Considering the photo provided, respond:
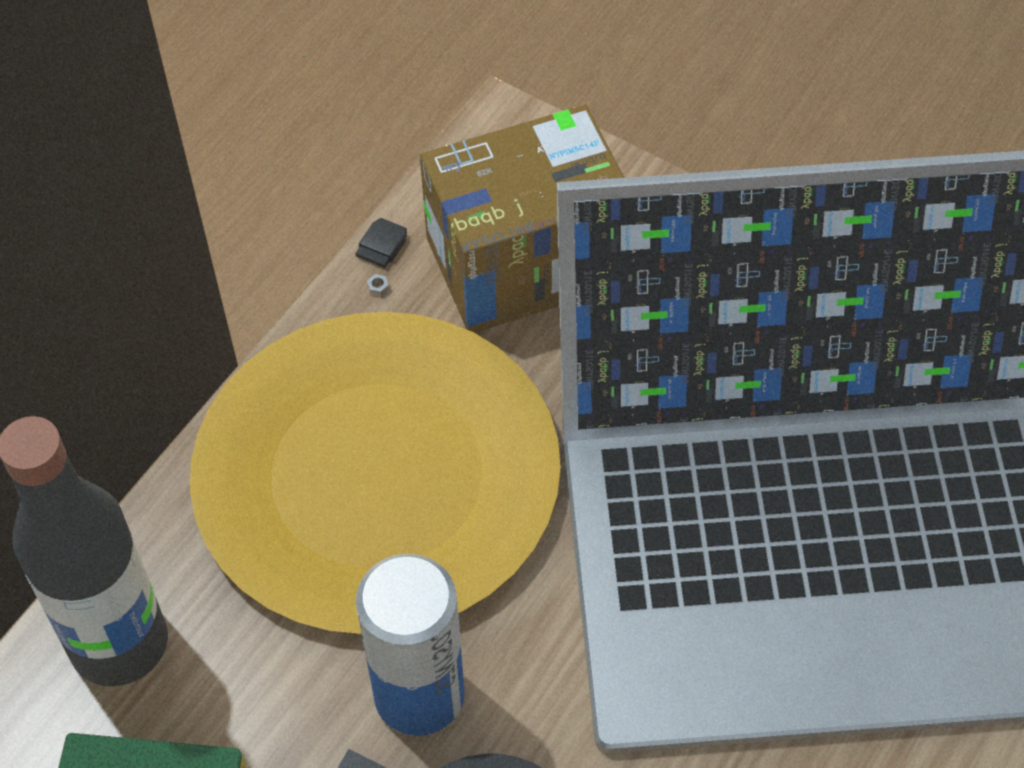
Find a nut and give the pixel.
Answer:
(378, 280)

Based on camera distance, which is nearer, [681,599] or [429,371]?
[681,599]

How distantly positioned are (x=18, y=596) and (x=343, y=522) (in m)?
0.829

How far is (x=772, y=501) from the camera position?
1.149 metres

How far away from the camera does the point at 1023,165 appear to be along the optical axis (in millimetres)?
1067

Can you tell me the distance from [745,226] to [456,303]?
9.34 inches

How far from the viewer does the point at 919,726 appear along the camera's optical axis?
1.075 meters

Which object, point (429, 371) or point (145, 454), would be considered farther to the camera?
point (145, 454)

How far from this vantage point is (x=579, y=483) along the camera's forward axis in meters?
1.158

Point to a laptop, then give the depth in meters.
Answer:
(796, 448), 1.169 meters

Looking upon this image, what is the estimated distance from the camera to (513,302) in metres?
1.220

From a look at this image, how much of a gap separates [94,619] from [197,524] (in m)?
0.129

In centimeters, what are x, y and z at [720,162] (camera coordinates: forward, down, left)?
(242.2, -28.6, -26.9)

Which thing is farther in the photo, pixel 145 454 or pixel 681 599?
pixel 145 454

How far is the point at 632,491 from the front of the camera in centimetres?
115.5

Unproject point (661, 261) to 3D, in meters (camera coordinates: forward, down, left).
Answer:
(1.092, -0.071, -0.087)

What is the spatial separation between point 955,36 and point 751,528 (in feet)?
5.150

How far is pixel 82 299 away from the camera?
171.6cm

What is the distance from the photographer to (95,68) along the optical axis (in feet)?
5.126
